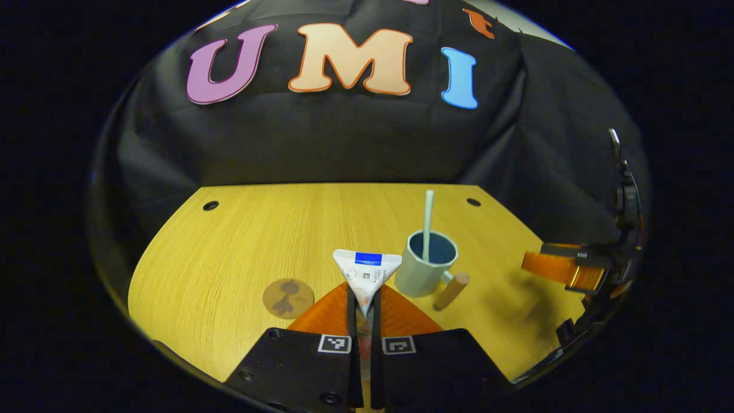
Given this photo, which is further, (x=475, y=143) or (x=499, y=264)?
(x=475, y=143)

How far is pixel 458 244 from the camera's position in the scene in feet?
1.275

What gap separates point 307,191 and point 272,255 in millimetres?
288

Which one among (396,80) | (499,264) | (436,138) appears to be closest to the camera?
(499,264)

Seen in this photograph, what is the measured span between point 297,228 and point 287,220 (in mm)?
44

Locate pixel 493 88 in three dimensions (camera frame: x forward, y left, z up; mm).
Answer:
(463, -476, 507)

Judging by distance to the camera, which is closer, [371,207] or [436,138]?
[371,207]

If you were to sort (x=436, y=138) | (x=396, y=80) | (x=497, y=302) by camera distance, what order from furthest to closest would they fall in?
(x=436, y=138)
(x=396, y=80)
(x=497, y=302)

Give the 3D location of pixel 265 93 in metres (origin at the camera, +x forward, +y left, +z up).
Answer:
(0.373, 0.276, 0.346)

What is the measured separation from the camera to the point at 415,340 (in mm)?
61

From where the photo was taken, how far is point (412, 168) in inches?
24.90

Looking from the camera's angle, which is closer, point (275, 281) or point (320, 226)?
point (275, 281)

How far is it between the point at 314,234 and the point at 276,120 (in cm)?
36.9

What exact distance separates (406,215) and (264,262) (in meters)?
0.355

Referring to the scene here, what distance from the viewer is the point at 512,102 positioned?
500 millimetres

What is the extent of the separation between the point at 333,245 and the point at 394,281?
146 millimetres

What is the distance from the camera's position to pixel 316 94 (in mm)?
416

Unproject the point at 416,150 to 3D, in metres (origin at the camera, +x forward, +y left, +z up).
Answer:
(0.590, -0.163, 0.210)

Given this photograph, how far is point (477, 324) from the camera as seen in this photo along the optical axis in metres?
0.209

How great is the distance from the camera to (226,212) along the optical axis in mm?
413

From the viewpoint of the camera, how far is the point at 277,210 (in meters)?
0.451

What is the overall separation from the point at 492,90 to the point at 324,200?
30.04 inches

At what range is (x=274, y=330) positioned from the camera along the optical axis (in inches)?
2.44
